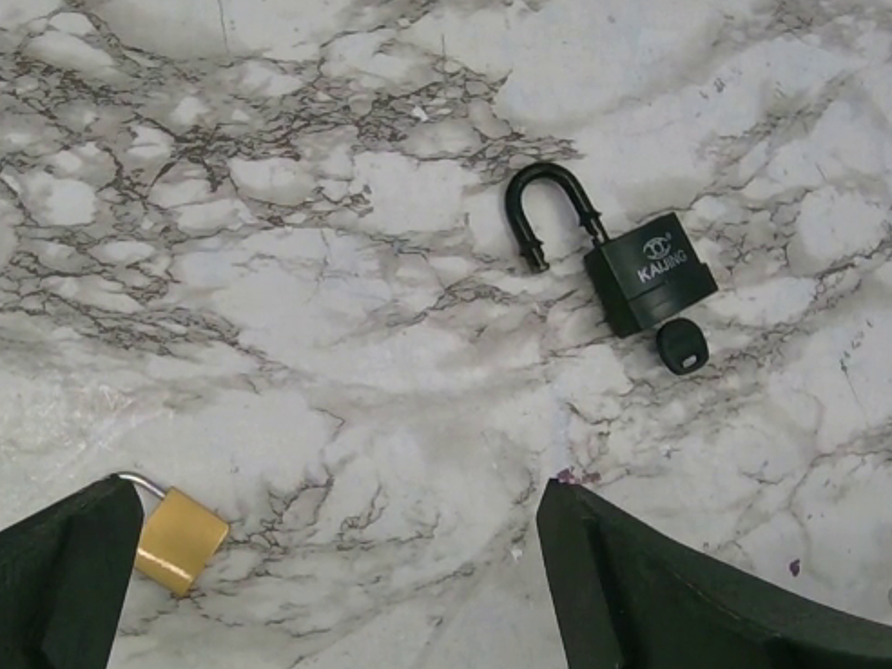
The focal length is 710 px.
Input: Would it be wrong to say the gripper is to the left of the black padlock at pixel (653, 274) in the wrist camera image?
Output: no
Input: A puck slides from the key at pixel (677, 347) horizontally toward the right border of the image. Will it go over the image's central vertical line?
Output: no
